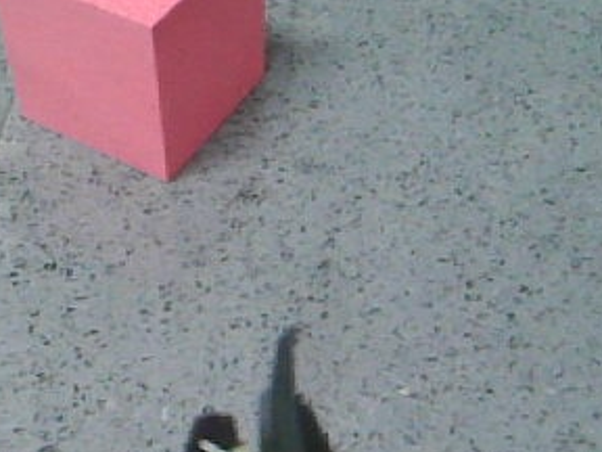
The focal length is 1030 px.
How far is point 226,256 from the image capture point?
30.2 centimetres

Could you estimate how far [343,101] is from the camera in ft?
1.141

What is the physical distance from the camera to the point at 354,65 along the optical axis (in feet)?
1.182

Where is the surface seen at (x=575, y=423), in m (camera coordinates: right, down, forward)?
(0.070, 0.050, 0.270)

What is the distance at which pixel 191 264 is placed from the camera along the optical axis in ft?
0.983

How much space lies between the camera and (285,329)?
0.286 m

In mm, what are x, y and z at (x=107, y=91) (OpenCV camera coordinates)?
(-58, -40, 304)

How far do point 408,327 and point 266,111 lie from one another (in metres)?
0.096

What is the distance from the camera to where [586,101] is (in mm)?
351

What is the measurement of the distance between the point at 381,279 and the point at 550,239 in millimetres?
53

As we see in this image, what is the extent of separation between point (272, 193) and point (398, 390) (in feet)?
0.256

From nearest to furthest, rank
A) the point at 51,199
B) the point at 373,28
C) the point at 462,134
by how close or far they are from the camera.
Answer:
the point at 51,199 < the point at 462,134 < the point at 373,28

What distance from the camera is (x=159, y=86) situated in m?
0.292

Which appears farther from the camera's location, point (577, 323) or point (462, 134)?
point (462, 134)

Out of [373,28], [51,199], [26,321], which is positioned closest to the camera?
[26,321]

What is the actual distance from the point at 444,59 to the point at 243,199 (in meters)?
0.096

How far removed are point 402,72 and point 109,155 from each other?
0.347 ft

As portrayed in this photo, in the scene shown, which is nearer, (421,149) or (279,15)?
(421,149)

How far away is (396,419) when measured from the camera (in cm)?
26.8

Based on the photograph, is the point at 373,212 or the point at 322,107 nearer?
the point at 373,212

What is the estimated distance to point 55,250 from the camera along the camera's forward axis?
30.2 centimetres

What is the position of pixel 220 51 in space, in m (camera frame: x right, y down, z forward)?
(-0.025, -0.054, 0.316)
